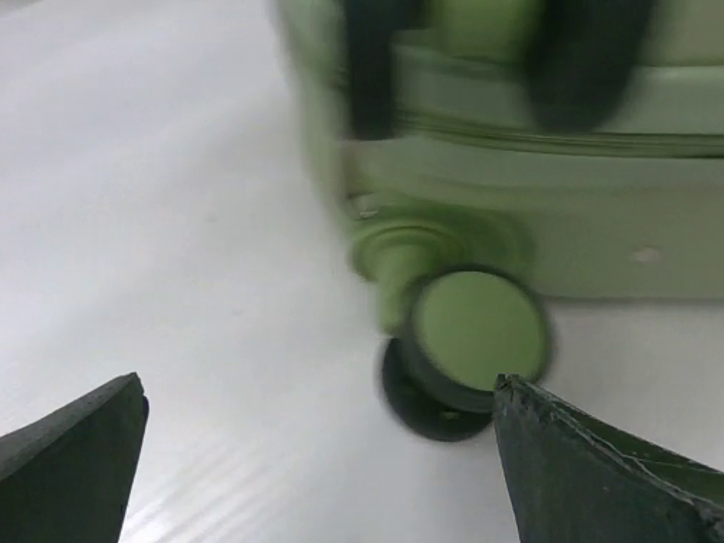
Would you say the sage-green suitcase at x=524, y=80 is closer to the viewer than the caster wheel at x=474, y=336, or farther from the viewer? Closer
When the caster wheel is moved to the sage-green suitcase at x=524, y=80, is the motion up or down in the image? Up
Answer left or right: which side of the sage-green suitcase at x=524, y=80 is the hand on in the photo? Left
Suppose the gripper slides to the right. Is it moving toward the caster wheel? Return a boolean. True
